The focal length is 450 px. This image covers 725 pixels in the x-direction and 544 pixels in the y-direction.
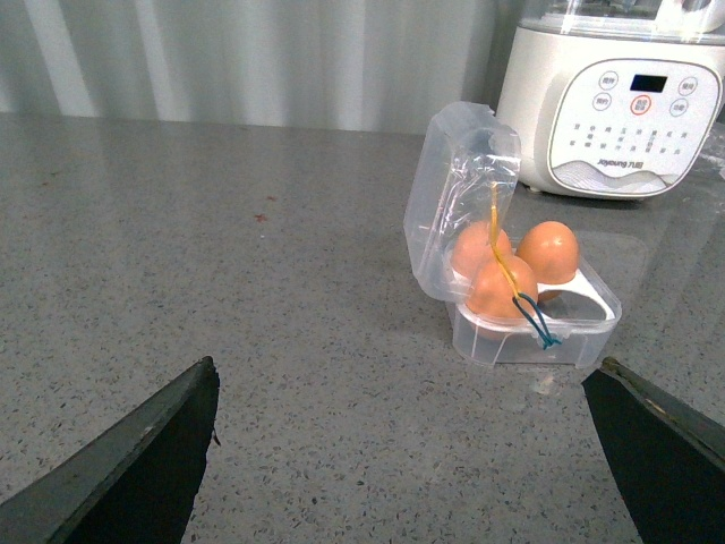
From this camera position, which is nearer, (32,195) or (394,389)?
(394,389)

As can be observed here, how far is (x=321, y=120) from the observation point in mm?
721

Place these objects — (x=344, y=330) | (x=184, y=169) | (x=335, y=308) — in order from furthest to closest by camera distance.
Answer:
(x=184, y=169)
(x=335, y=308)
(x=344, y=330)

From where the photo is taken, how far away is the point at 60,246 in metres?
0.38

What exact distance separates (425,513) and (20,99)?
0.88m

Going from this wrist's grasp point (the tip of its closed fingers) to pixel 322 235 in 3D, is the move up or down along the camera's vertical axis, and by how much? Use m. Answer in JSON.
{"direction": "up", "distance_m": 0.061}

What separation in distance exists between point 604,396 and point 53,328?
31.2 cm

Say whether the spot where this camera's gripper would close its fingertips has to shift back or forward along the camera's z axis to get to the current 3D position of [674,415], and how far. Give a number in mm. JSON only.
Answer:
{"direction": "back", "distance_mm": 23}

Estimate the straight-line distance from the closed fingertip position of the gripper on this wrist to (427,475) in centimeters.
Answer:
12.8

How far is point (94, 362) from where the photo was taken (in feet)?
0.85

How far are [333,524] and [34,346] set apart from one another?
0.696 feet

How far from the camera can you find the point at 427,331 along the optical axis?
0.30 metres

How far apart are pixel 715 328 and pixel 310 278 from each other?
11.74 inches

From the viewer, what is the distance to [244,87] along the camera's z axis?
2.299 feet

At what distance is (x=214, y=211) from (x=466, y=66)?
456mm

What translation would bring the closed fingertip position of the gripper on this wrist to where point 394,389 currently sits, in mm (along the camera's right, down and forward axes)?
(9, 40, 151)

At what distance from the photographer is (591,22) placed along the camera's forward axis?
447mm

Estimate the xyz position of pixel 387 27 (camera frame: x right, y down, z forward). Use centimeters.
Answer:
(3.8, -36.6, 65.4)

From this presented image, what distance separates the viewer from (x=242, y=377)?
0.26m

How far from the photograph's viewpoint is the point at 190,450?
0.284ft

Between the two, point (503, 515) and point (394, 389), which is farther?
point (394, 389)

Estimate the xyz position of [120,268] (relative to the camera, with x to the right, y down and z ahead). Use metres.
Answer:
(-0.188, -0.008, 0.351)

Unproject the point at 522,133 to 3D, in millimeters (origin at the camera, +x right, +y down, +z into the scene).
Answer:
(176, -160, 493)

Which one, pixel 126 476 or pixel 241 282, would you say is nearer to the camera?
pixel 126 476

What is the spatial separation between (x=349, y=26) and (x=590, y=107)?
0.38 metres

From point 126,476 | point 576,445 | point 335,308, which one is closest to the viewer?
point 126,476

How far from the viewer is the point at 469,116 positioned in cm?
22.6
